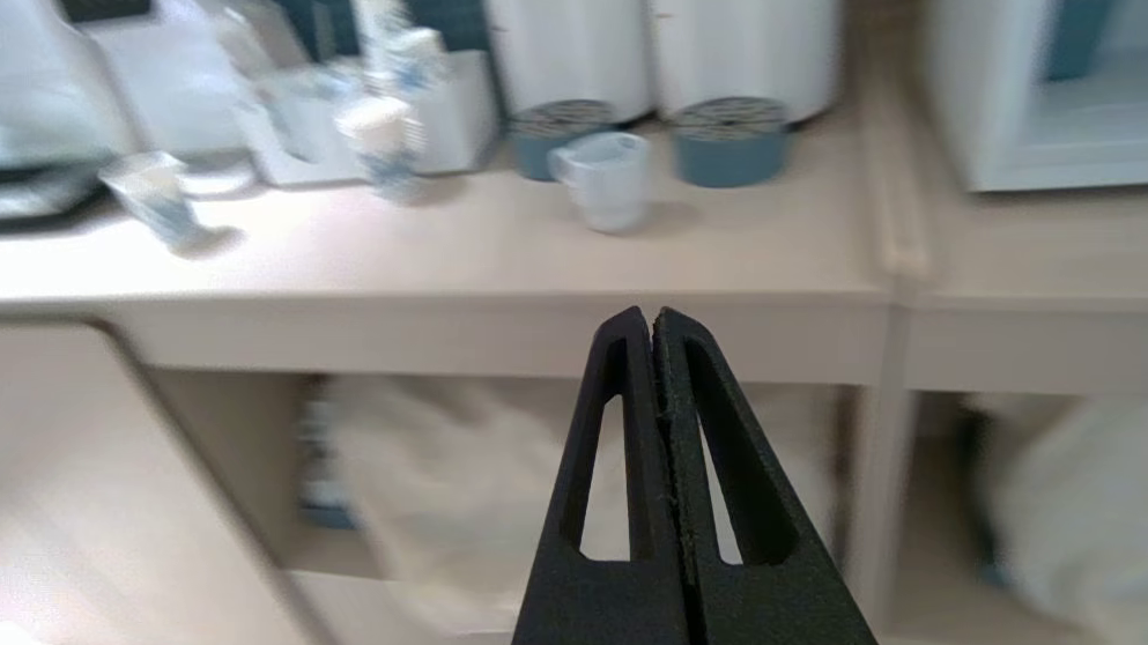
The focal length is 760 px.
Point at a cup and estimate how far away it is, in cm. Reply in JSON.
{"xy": [599, 165], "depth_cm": 68.2}
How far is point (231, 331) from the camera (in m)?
0.794
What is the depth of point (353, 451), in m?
1.070
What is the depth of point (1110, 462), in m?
0.756
